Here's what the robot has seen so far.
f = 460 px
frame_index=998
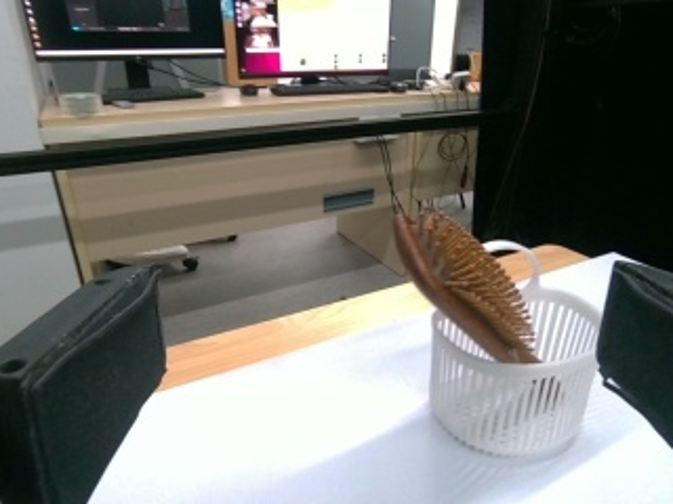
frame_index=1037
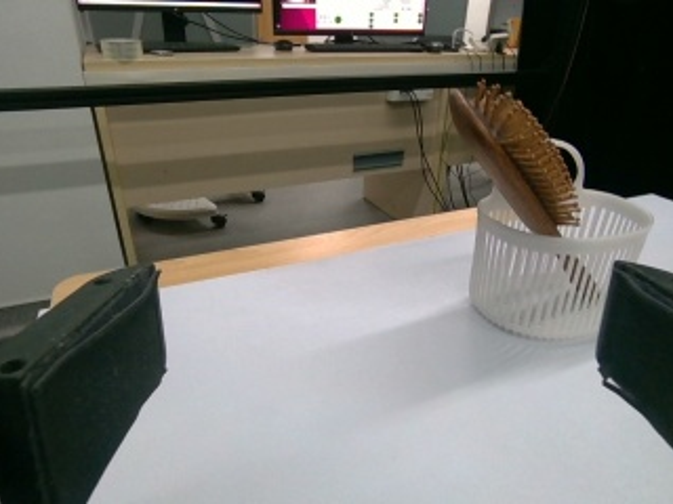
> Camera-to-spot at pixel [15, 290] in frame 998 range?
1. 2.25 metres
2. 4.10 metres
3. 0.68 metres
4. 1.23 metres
4
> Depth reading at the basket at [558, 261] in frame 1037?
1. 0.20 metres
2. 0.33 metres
2
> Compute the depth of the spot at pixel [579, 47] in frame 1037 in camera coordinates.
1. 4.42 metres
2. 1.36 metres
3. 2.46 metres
2
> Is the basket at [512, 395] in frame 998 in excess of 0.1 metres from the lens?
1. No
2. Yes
2
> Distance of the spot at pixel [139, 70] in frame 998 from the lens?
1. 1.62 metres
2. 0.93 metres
1
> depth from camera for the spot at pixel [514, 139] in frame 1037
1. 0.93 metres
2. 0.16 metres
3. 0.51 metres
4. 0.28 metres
4
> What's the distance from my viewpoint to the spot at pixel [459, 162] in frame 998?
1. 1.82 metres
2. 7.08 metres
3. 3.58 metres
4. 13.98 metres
1
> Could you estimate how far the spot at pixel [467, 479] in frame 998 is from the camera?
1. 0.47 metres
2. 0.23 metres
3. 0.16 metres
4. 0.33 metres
4
